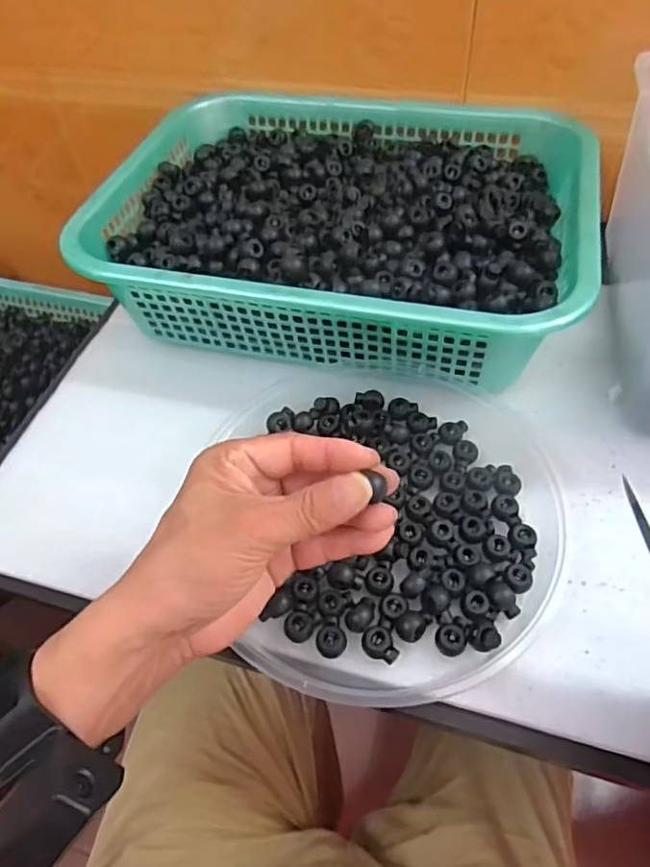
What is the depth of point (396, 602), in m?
0.380
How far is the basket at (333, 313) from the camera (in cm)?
50.3
